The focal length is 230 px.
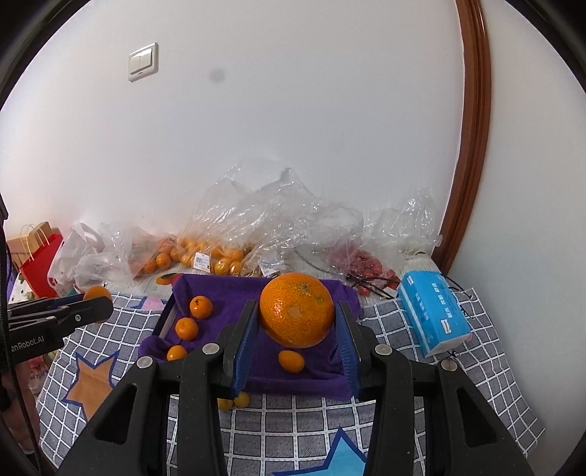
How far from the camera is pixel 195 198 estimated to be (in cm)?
50.5

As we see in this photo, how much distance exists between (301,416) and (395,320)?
0.232 metres

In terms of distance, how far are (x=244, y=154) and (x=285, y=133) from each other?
10.2cm

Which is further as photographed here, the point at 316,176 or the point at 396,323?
the point at 316,176

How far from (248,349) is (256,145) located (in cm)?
44.9

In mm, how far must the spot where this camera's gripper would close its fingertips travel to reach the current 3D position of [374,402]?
245

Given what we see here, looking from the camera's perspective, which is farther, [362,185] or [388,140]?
[362,185]

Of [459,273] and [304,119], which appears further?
[459,273]

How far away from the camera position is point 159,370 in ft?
0.209

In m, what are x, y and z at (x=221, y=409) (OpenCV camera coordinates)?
(-0.105, 0.221, 0.242)

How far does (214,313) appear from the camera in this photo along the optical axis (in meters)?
0.390

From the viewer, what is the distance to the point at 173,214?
52.5 centimetres

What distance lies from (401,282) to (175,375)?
16.24 inches

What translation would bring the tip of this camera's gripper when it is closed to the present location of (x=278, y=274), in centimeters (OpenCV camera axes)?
(-4.0, 1.6, 33.0)

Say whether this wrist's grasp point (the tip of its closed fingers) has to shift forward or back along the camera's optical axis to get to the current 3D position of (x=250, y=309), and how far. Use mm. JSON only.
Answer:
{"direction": "back", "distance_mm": 23}

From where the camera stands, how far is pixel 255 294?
425mm

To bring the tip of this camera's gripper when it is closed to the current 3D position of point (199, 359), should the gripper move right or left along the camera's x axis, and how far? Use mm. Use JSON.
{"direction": "left", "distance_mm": 36}

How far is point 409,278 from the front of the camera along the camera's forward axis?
0.374m

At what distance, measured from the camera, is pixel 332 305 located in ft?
0.373

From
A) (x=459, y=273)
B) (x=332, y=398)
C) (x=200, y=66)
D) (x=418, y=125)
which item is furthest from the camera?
(x=459, y=273)

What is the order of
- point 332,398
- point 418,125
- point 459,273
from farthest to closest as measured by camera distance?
1. point 459,273
2. point 418,125
3. point 332,398

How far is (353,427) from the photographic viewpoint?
0.737 ft

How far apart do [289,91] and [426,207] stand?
381 millimetres

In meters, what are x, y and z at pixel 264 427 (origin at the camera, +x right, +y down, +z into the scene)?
(-0.045, 0.238, 0.231)

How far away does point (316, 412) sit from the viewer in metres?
0.252

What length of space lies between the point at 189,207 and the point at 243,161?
7.25 inches

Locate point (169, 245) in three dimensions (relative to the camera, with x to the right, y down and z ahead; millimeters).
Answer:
(-329, -10, 512)
